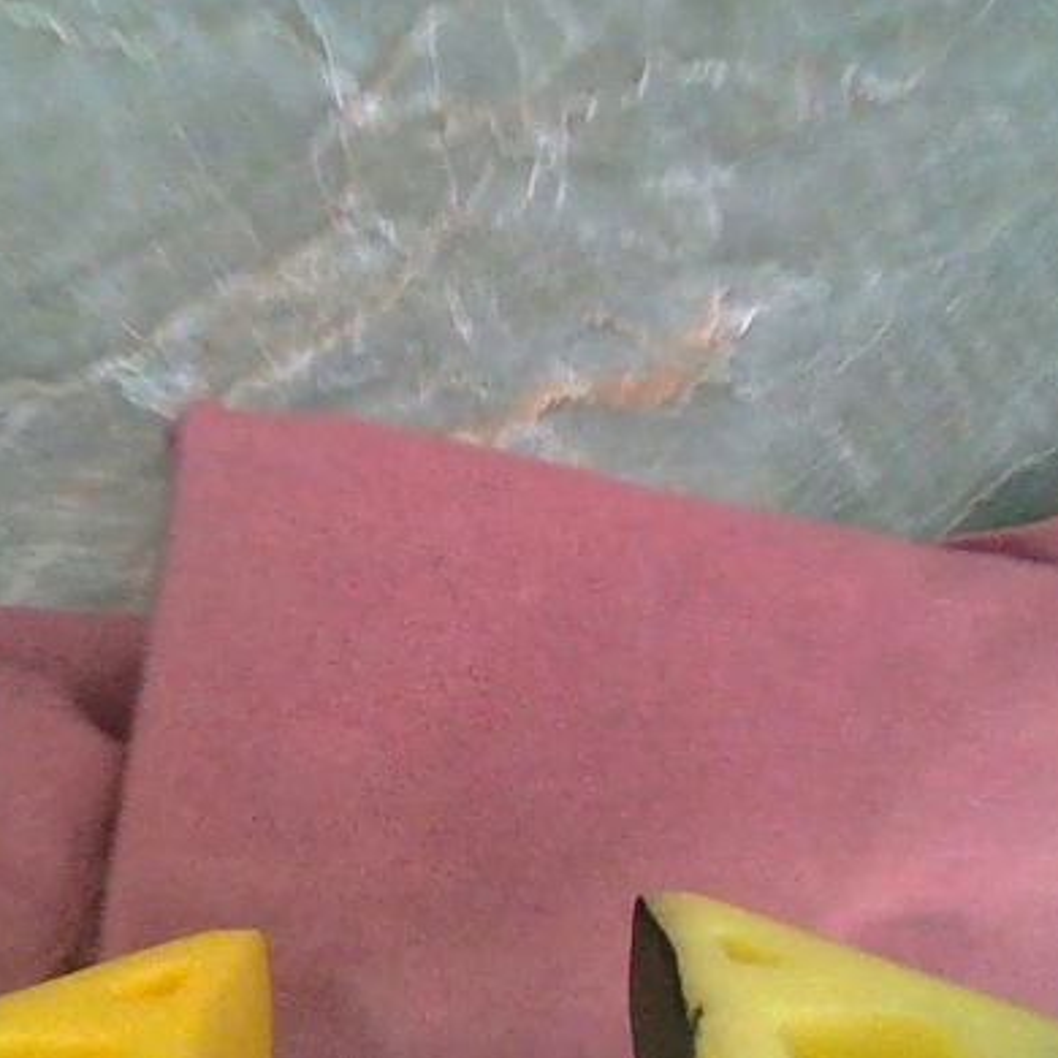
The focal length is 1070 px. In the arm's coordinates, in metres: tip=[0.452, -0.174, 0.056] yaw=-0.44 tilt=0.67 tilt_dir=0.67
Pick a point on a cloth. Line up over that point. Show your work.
Cloth: at (451, 698)
Where the gripper would land: (367, 899)
Error right in the picture ≈ 0.010 m
Error up in the picture ≈ 0.023 m
Picture right, in the arm's axes = (cos(yaw), sin(yaw)) = (cos(-0.44), sin(-0.44)) = (0.905, -0.426)
Picture up, in the arm's axes = (-sin(yaw), cos(yaw)) = (0.426, 0.905)
Move = error right · picture right + error up · picture up = 0.010 · (0.905, -0.426) + 0.023 · (0.426, 0.905) = (0.019, 0.017) m
Goal = tip + move = (0.452, -0.174) + (0.019, 0.017) = (0.471, -0.157) m
Distance to move = √(0.019² + 0.017²) = 0.025 m
Lined up already (within 0.02 m)? 0.025 ≥ 0.02, so no
